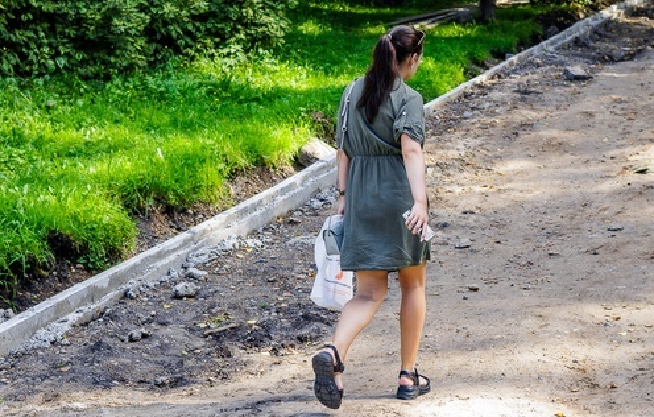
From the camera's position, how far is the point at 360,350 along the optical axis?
6449 mm

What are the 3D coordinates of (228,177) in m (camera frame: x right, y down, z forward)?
(-0.90, -0.28, 9.66)

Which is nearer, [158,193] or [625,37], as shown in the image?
[158,193]

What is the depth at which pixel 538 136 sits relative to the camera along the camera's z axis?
11968 millimetres

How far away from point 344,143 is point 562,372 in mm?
1739

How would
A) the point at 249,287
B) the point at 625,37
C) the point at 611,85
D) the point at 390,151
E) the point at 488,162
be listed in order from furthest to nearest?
the point at 625,37, the point at 611,85, the point at 488,162, the point at 249,287, the point at 390,151

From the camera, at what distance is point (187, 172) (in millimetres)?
8971

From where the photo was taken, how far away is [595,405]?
5075 mm

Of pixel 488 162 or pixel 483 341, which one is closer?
pixel 483 341

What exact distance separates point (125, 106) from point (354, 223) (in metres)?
6.73

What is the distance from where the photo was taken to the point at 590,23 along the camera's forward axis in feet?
69.0

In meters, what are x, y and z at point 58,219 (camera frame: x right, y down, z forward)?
(-1.86, 0.08, 7.41)

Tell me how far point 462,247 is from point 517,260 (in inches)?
23.0

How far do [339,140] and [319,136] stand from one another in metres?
6.27

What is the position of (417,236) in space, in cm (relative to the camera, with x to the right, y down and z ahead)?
(43, 13, 501)

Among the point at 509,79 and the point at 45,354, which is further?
the point at 509,79

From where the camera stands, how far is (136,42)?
12.6 m

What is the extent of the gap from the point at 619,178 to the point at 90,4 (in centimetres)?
634

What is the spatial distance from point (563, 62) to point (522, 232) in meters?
9.00

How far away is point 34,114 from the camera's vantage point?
10.4m

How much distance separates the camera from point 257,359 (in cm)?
642

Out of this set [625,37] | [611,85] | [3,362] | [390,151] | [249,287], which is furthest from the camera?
[625,37]

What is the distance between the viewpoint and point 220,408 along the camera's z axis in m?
5.03
